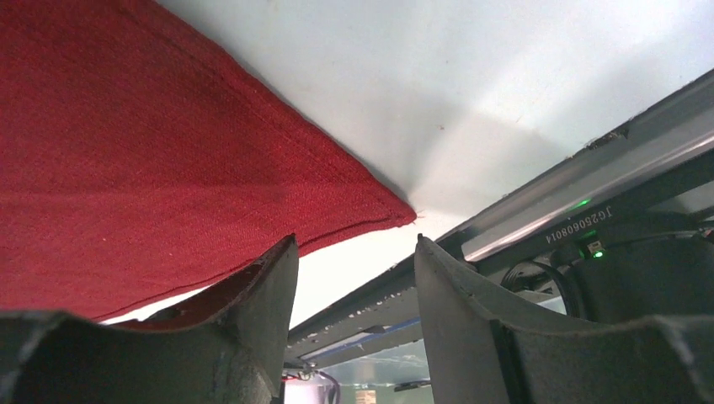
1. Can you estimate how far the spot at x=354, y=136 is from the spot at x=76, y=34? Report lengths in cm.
7.6 centimetres
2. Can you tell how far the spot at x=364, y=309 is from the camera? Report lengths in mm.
304 millimetres
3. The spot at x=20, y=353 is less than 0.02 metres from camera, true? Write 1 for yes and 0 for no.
0
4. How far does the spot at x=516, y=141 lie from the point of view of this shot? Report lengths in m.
0.127 metres
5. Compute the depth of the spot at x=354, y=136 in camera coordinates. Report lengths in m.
0.121 metres
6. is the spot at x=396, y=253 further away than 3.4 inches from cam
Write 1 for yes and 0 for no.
1
